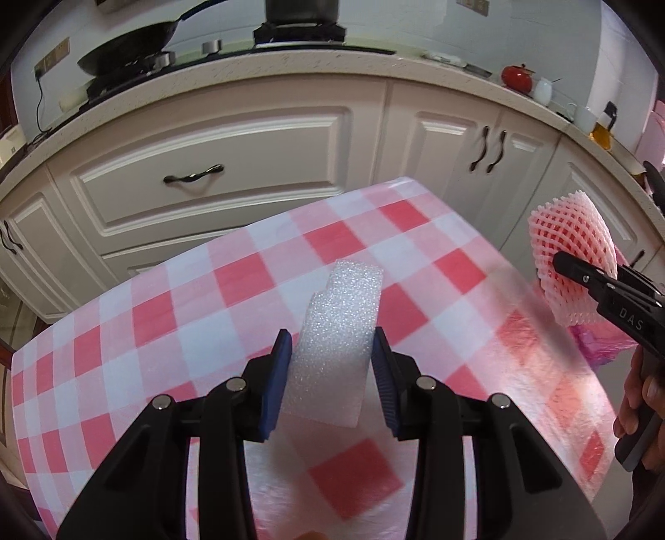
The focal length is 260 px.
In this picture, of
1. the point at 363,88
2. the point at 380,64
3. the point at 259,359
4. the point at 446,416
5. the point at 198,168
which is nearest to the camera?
the point at 446,416

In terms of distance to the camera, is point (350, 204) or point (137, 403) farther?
point (350, 204)

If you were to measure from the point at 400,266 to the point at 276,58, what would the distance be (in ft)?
1.139

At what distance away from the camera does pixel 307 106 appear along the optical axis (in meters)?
0.374

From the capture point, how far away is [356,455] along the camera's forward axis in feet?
0.541

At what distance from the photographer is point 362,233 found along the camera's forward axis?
12.43 inches

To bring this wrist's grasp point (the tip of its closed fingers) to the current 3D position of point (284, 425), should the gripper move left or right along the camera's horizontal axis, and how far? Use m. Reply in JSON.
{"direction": "left", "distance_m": 0.038}

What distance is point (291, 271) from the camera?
0.275 metres

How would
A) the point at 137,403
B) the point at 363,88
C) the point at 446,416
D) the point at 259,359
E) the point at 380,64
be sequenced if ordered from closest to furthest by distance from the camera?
the point at 446,416, the point at 259,359, the point at 137,403, the point at 380,64, the point at 363,88

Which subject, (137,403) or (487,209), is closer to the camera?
(137,403)

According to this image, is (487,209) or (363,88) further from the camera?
(487,209)

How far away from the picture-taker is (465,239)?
0.323 metres

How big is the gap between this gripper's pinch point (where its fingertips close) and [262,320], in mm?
125

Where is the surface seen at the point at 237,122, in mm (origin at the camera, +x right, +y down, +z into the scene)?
(-164, -262, 370)

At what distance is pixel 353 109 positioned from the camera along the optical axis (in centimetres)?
39.1

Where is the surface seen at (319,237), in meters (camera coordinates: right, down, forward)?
(-0.013, -0.043, 0.308)

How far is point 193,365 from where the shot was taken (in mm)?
202

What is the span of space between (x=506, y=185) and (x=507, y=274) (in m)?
0.500

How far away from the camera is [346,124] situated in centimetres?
41.7

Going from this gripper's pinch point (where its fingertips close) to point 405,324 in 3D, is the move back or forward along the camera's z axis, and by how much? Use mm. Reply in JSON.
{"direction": "forward", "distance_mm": 110}

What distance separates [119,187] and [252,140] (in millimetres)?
310

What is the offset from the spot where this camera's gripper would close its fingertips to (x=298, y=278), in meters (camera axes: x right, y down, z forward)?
(-0.034, -0.029, 0.139)

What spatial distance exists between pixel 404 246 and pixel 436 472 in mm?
283

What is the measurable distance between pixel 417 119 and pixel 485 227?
50.5 centimetres

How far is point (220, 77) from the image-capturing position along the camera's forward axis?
273 millimetres

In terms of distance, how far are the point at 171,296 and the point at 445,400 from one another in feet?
0.915

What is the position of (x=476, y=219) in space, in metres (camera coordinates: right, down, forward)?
(0.462, -0.171, 0.709)
